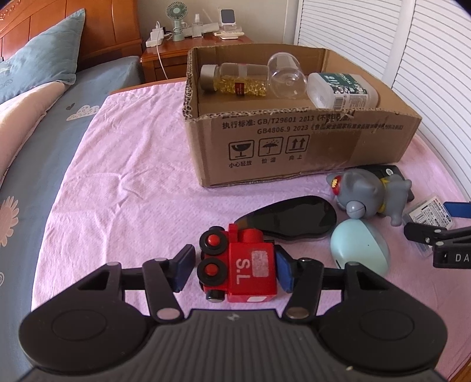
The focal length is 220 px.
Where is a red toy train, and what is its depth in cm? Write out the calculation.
Pixel: (236, 268)
Opposite edges: (200, 263), (275, 263)
Apparent span = 275 - 200 = 75 px
Real span ≈ 4.4 cm
Distance from the camera = focal length × real span / apparent span = 220 × 4.4 / 75 = 12.9 cm
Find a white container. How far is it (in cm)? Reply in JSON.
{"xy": [329, 90], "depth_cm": 22.0}
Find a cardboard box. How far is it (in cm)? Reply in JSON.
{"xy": [243, 140], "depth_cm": 16.2}
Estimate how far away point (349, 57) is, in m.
0.648
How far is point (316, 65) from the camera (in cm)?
34.0
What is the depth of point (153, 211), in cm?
18.7
